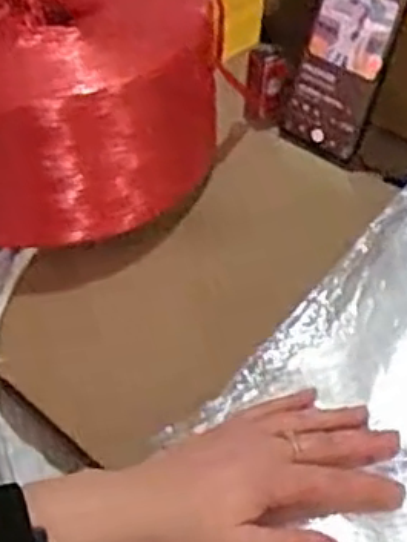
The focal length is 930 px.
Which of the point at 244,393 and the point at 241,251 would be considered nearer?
the point at 244,393

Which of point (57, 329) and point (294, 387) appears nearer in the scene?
point (294, 387)

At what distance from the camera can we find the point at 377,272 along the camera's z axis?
64.9 centimetres

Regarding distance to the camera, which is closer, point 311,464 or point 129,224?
point 311,464

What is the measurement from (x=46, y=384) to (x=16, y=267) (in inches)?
3.42

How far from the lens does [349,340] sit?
2.041ft

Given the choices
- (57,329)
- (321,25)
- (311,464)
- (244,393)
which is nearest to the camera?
(311,464)

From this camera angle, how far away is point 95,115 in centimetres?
61.4

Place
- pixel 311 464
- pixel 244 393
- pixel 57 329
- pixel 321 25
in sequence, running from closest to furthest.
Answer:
1. pixel 311 464
2. pixel 244 393
3. pixel 57 329
4. pixel 321 25

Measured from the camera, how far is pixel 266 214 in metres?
0.73

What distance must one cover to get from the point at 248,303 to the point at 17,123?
0.681 feet

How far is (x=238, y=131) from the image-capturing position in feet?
2.66

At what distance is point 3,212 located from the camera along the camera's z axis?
68.1 cm

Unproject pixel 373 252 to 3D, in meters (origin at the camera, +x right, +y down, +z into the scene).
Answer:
(0.121, -0.013, 0.653)

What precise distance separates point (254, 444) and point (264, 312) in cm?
16.0

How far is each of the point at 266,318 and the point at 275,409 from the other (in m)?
0.12

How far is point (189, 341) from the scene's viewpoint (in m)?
0.69

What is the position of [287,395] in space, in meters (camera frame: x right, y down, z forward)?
(0.054, 0.079, 0.590)

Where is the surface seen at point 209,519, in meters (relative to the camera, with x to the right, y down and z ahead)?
(0.003, 0.139, 0.515)

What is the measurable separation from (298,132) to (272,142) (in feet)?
0.08

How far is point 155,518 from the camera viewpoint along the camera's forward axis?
0.52 m

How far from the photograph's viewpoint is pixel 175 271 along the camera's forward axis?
0.68 m

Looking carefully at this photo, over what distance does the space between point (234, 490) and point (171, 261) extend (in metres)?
0.21
